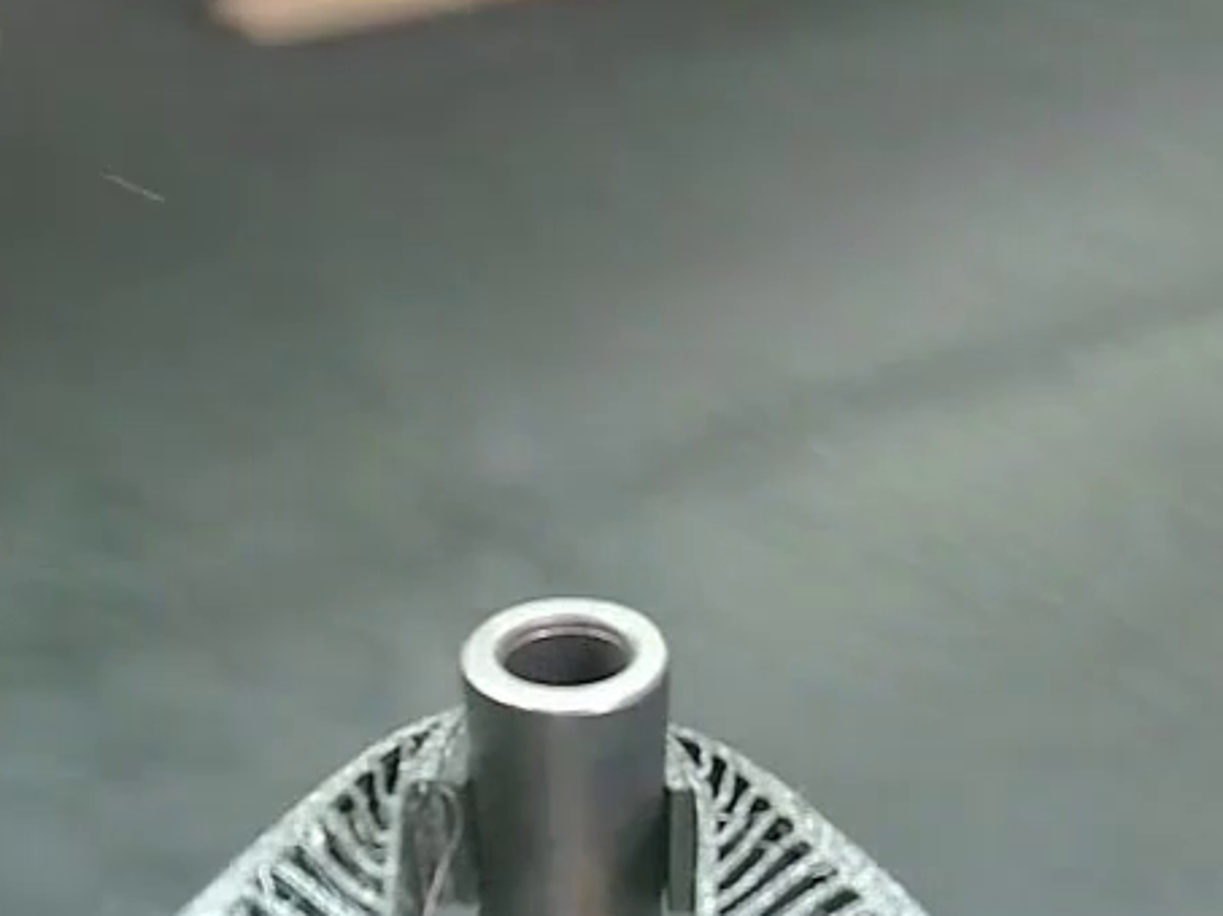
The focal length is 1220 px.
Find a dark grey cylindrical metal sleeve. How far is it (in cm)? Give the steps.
Position in the image: (579, 903)
Edges: (473, 802), (665, 802)
Size in the image = 665 - 473 = 192 px
Actual size ≈ 1.8 cm
Depth = focal length × actual size / size in the image = 1220 × 1.8 / 192 = 11.4 cm
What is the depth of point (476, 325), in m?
0.281
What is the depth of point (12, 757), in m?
0.223
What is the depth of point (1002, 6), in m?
0.345
